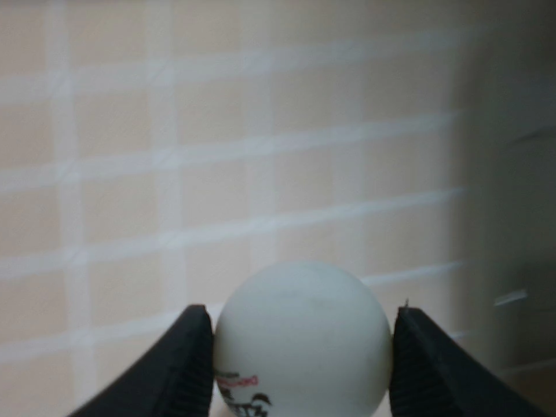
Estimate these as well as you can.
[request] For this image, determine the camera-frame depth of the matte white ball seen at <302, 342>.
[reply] 10.2 cm
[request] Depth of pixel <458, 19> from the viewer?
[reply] 28.3 cm
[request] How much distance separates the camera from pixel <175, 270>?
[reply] 27.6 cm
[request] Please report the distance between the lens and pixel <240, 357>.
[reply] 10.5 cm
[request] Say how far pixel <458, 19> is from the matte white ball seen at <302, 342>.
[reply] 24.0 cm
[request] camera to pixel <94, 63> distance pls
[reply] 26.4 cm
